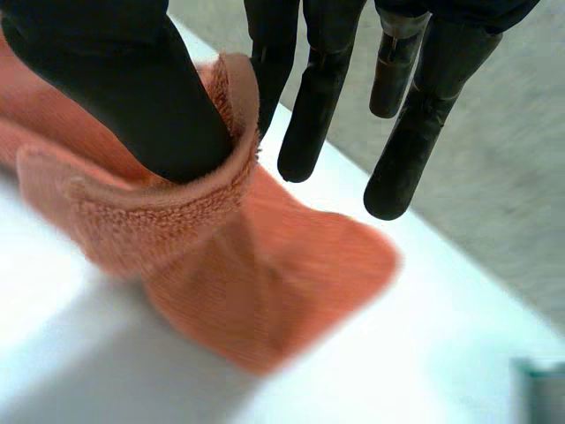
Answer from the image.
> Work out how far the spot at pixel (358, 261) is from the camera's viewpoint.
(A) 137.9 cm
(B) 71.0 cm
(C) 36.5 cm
(C) 36.5 cm
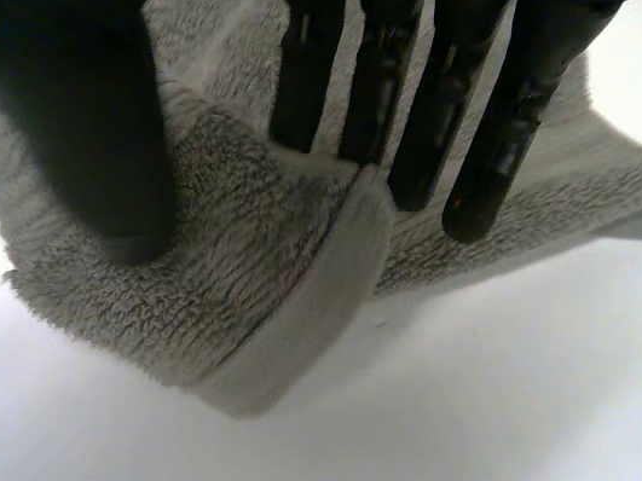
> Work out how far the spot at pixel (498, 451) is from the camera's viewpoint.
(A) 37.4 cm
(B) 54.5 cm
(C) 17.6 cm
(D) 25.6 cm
(C) 17.6 cm
